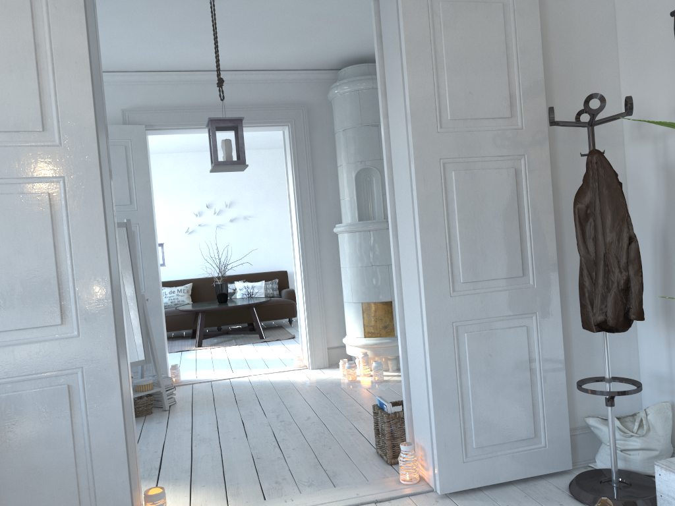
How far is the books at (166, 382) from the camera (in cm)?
464.1
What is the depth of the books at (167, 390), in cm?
464.4
